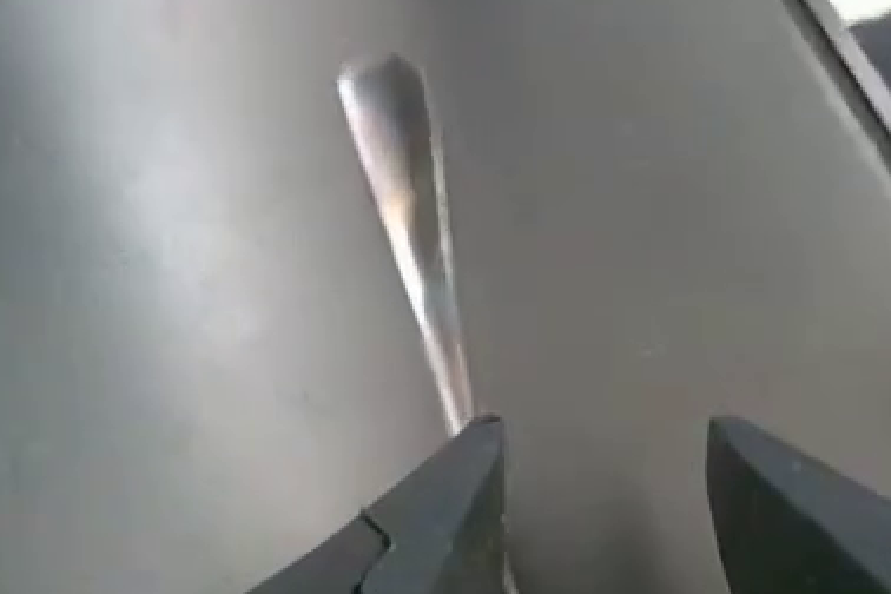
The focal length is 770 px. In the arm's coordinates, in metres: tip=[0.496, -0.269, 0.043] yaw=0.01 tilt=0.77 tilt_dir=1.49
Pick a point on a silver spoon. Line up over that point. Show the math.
Silver spoon: at (401, 173)
Going straight down, the gripper lands at: (585, 497)
Gap right in the image ≈ -0.037 m
Gap up in the image ≈ 0.064 m
Image right, in the arm's axes = (cos(yaw), sin(yaw)) = (cos(0.01), sin(0.01)) = (1.000, 0.010)
Image up, in the arm's axes = (-sin(yaw), cos(yaw)) = (-0.010, 1.000)
Move = gap right · image right + gap up · image up = -0.037 · (1.000, 0.010) + 0.064 · (-0.010, 1.000) = (-0.038, 0.064) m
New position = tip + move = (0.496, -0.269) + (-0.038, 0.064) = (0.458, -0.205) m
Distance to move = √((-0.038)² + 0.064²) = 0.074 m
Lined up already (within 0.02 m)? 0.074 ≥ 0.02, so no
